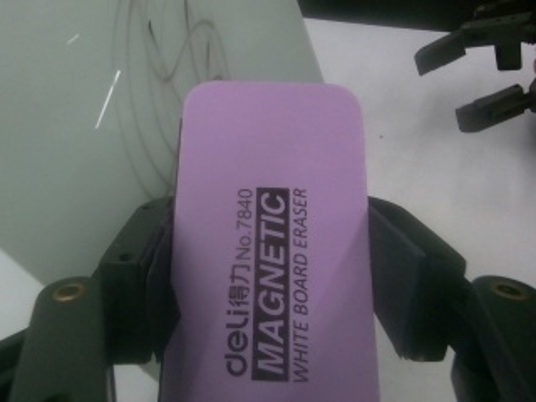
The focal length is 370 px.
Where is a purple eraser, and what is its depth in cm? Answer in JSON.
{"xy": [272, 342], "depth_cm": 7.6}
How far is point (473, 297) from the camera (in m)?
0.063
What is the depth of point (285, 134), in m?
0.085
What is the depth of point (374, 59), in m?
0.450
